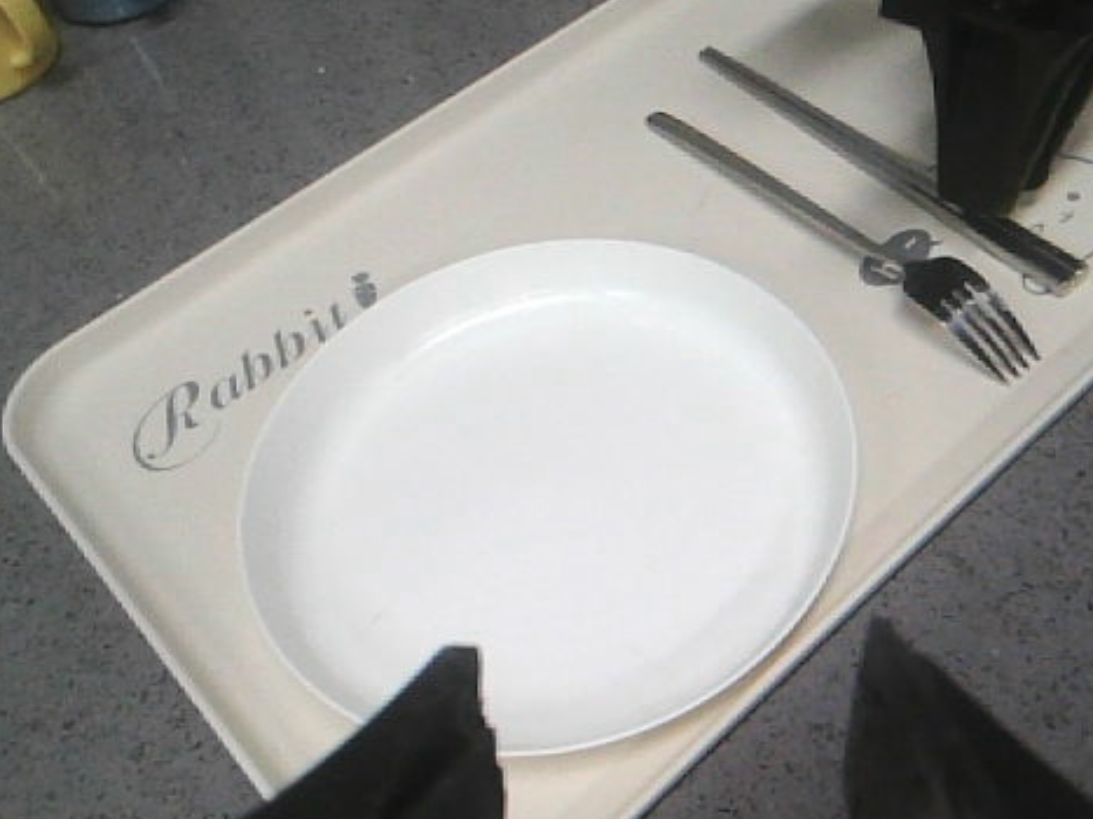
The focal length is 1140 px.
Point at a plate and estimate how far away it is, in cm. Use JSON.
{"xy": [553, 483], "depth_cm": 35.9}
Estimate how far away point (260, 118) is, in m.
0.49
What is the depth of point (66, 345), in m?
0.40
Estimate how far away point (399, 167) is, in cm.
45.6
